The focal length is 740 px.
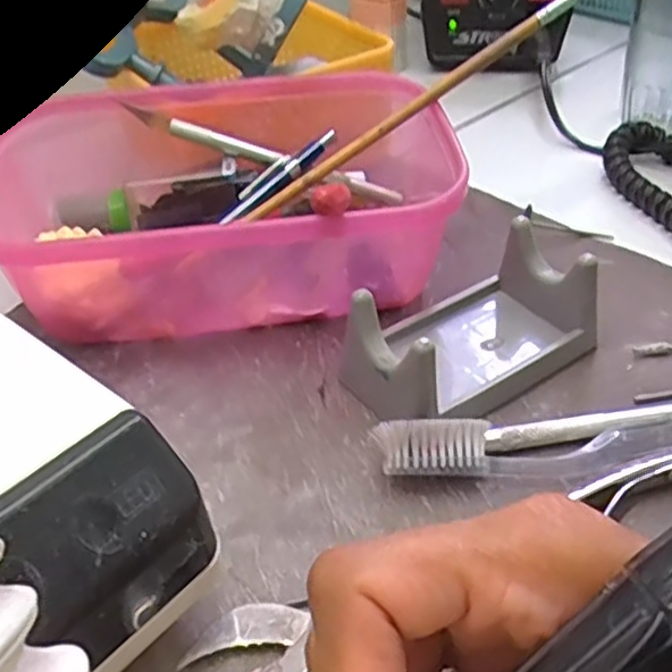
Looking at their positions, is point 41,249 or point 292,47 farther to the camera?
point 292,47

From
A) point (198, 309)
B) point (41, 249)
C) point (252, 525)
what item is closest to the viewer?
point (252, 525)

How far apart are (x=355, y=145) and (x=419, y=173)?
0.151ft

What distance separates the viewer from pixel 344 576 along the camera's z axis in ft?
0.442

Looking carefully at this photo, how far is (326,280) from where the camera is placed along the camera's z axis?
327 mm

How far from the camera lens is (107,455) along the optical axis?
0.184 meters

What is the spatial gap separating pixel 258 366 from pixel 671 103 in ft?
0.939

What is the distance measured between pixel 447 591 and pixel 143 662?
115 millimetres

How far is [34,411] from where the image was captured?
0.197 meters

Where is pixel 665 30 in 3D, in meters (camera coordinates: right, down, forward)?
(0.180, -0.167, 0.401)

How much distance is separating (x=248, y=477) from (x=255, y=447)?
0.014 meters

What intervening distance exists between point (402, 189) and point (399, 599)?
0.268m

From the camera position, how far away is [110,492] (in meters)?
0.182

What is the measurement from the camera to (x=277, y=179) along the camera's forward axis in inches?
13.73

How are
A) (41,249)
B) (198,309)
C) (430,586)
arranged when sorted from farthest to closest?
(198,309)
(41,249)
(430,586)

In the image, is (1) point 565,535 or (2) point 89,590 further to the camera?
(2) point 89,590

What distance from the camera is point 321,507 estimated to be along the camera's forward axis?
0.816 ft

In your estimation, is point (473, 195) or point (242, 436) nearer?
point (242, 436)

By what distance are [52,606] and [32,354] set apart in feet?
0.248

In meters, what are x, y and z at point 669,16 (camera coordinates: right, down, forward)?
(0.178, -0.171, 0.394)

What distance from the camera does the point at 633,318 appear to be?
1.038 ft

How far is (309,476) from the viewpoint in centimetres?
26.0

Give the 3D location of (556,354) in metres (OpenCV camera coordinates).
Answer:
(0.088, 0.008, 0.293)
